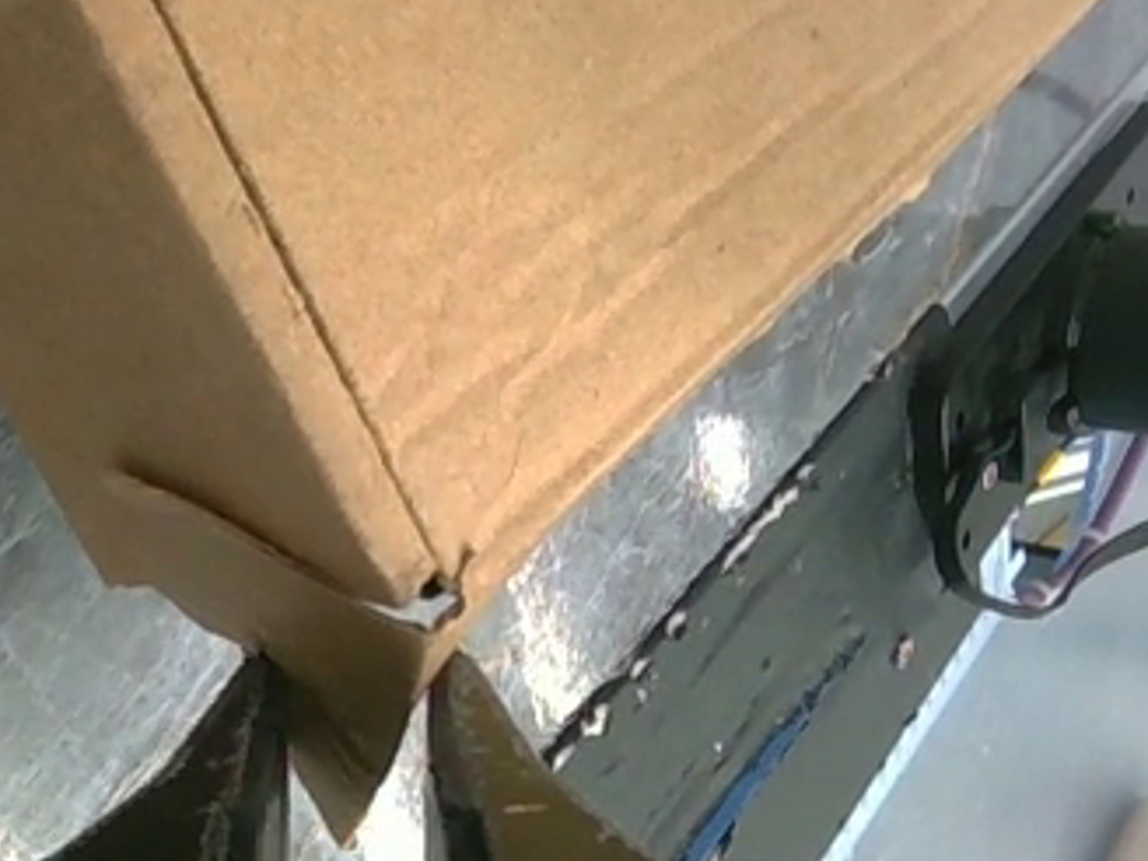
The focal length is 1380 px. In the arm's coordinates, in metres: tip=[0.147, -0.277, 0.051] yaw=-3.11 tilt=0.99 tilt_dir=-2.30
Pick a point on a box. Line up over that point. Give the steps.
Box: pixel (348, 71)
Going straight down, the gripper lands at: (102, 609)
Error right in the picture ≈ -0.020 m (measured in the arm's xy plane; from this camera angle, the point appears right of the landing spot)
Error up in the picture ≈ 0.062 m
Picture right, in the arm's axes = (cos(yaw), sin(yaw)) = (cos(-3.11), sin(-3.11)) = (-1.000, -0.032)
Picture up, in the arm's axes = (-sin(yaw), cos(yaw)) = (0.032, -1.000)
Move = error right × picture right + error up × picture up = -0.020 × (-1.000, -0.032) + 0.062 × (0.032, -1.000) = (0.022, -0.061) m
Target = tip + move = (0.147, -0.277) + (0.022, -0.061) = (0.169, -0.338) m
Length of the move = √(0.022² + (-0.061)²) = 0.065 m
Already lined up (within 0.02 m)? 0.065 ≥ 0.02, so no
